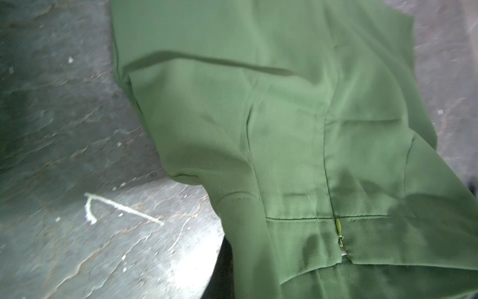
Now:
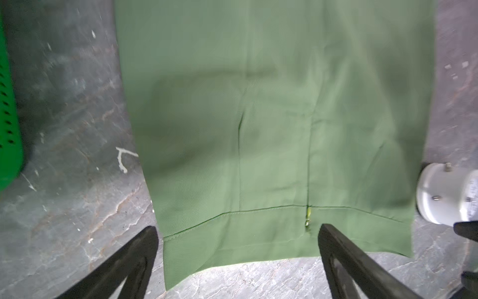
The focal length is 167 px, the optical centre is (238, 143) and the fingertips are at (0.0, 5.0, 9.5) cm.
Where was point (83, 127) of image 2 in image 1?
[45, 168]
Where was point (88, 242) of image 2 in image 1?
out of view
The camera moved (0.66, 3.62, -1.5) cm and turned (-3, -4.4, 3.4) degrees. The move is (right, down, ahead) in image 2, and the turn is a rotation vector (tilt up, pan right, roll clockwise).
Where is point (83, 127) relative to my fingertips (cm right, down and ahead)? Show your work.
Match in image 1: (45, 168)
Lens distortion: small
With the camera's turn undone = (45, 168) rotated by (3, 4.4, -3.4) degrees = (75, 168)
Parallax in y = 168 − 127 = 41 px
Pixels from centre = 168 − 143 = 25 px
Depth = (focal length × move down − pixels from centre × move ahead) / parallax = (167 × 3.62 − 25 × (-1.5)) / 41 = (604.54 − (-37.5)) / 41 = 642.04 / 41 = 15.7 cm
Right of the camera = (x − centre x) × depth / focal length = (83 − 238) × 15.7 / 167 = -14.6 cm
Down from the camera = (y − centre y) × depth / focal length = (127 − 143) × 15.7 / 167 = -1.5 cm
From the fingertips = (right, down, depth) − fingertips = (-14.6, -1.5, 15.7) − (0.0, 5.0, 9.5) = (-14.6, -6.5, 6.2) cm
Between the fingers? no
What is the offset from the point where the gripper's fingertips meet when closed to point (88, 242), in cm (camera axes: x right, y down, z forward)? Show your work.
Match in image 1: out of view, so can't triangulate
Depth ≈ 16.3 cm
Right of the camera ≈ -14.6 cm
Down from the camera ≈ 9.1 cm
From the fingertips = (right, down, depth) − fingertips = (-14.6, 9.1, 16.3) − (0.0, 5.0, 9.5) = (-14.6, 4.1, 6.8) cm
Between the fingers? no
